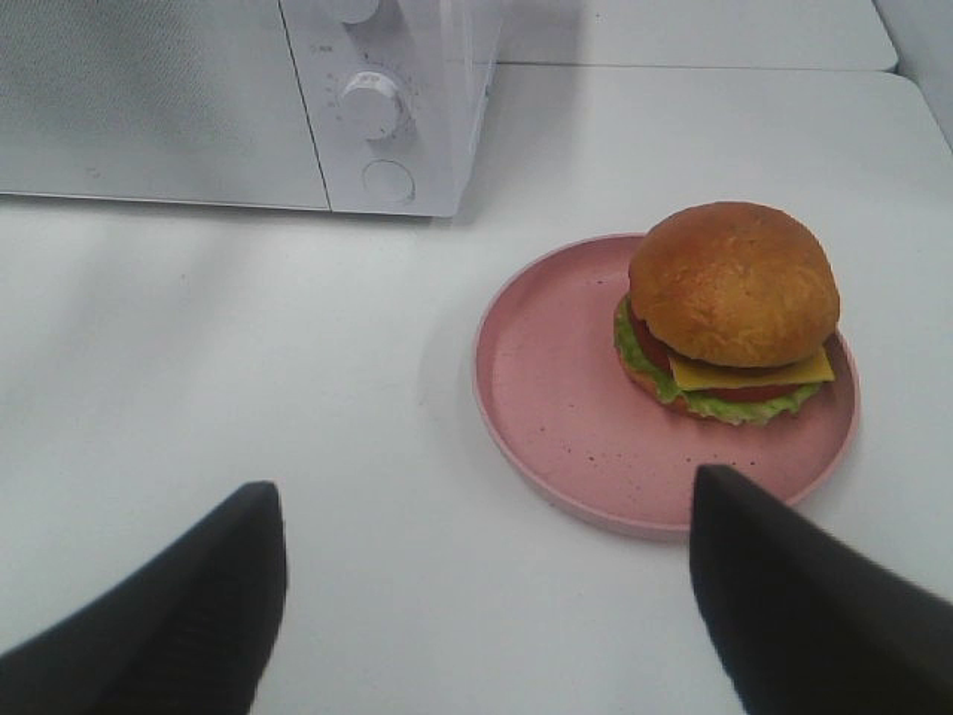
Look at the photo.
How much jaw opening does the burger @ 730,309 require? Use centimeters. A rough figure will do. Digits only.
12

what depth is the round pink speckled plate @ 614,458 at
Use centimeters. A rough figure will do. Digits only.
41

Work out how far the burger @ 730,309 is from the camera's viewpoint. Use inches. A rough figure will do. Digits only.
14

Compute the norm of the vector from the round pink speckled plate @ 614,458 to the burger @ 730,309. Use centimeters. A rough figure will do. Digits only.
10

